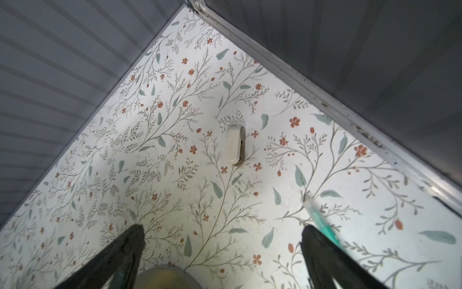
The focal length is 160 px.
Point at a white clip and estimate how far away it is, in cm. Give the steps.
Pixel: (234, 145)
Opposite edges: (235, 166), (236, 125)
Size in the image = sqrt((236 - 235)^2 + (166 - 125)^2) = 41 px
Real size ≈ 6.6 cm
Distance = focal length * real size / size in the image = 160 * 6.6 / 41 = 25.8 cm
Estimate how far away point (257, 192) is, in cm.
27.5
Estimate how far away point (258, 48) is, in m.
0.354
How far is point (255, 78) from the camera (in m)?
0.321
